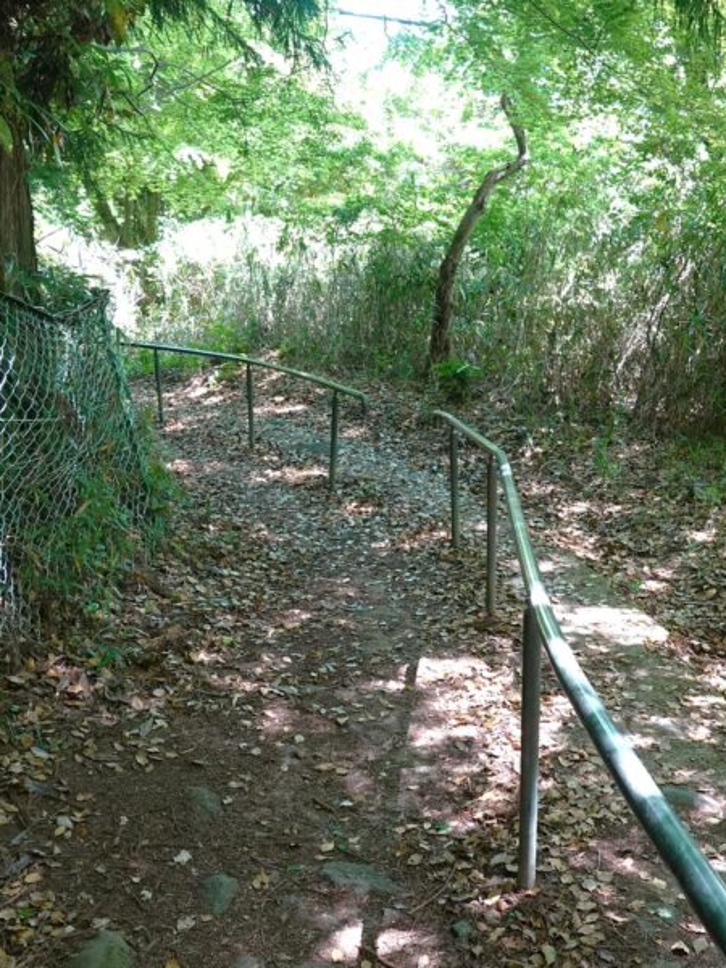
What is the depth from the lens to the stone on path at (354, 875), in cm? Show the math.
Opposite edges: (322, 874), (394, 883)
Real size parallel to the image plane ≈ 23.9 cm
Size in pixels = sqrt((394 - 322)^2 + (883 - 874)^2) = 73 px
Focal length ≈ 880 px
Depth = focal length * real size / size in pixels = 880 * 23.9 / 73 = 288.1 cm
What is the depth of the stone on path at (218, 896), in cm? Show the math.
Opposite edges: (220, 873), (220, 914)
Real size parallel to the image plane ≈ 13.2 cm
Size in pixels = 914 - 873 = 41 px
Depth = focal length * real size / size in pixels = 880 * 13.2 / 41 = 283.3 cm
